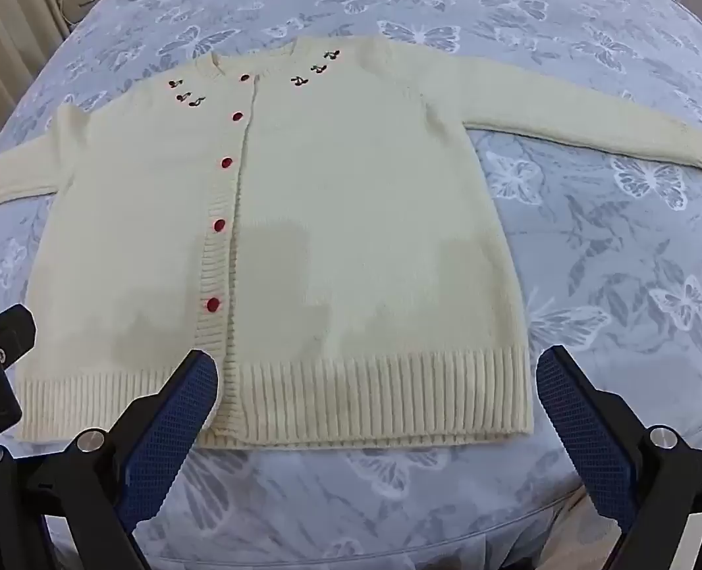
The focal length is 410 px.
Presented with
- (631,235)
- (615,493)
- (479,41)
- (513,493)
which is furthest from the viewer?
(479,41)

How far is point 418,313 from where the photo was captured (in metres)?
0.317

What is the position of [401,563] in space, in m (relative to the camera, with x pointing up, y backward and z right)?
(-0.210, -0.253, 0.033)

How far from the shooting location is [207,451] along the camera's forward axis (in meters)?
0.287

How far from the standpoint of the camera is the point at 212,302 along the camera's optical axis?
1.094 ft

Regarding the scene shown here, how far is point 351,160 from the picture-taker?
0.401 m

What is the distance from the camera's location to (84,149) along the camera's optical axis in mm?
476

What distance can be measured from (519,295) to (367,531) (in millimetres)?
215

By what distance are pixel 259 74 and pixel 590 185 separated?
0.456m

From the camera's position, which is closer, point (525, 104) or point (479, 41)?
point (525, 104)

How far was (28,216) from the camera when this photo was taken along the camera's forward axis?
431 mm

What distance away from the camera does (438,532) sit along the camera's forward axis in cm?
25.3

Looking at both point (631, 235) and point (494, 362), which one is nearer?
point (494, 362)

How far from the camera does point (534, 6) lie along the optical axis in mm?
594

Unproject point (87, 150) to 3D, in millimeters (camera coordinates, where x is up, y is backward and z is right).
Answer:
(181, -477, -384)

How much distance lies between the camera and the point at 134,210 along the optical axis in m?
0.404

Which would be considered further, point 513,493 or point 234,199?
point 234,199

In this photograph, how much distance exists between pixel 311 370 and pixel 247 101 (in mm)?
362

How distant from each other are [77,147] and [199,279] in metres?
0.346

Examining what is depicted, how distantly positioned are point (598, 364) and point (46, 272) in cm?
56.7

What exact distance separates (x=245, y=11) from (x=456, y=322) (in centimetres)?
72.0

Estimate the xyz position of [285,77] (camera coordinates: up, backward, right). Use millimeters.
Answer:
(281, -503, -94)

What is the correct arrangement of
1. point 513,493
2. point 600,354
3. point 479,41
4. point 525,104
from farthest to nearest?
1. point 479,41
2. point 525,104
3. point 600,354
4. point 513,493
